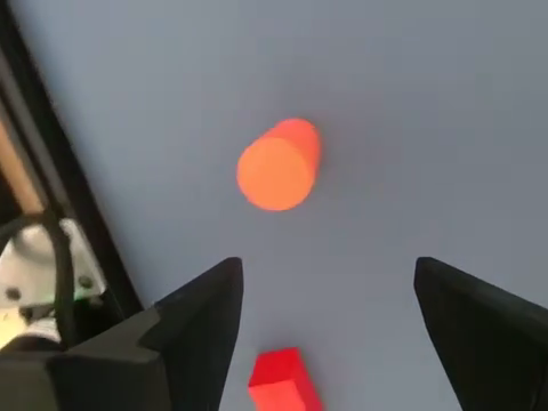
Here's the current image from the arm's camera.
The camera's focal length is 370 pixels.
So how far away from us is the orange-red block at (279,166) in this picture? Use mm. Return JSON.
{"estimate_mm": 141}
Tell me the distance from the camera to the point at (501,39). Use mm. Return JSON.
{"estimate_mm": 164}
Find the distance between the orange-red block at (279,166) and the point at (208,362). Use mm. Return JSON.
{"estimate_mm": 82}
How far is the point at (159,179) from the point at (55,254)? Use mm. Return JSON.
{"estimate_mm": 71}
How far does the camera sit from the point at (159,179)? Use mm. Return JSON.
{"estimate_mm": 221}
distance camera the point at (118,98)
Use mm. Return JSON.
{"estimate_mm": 208}
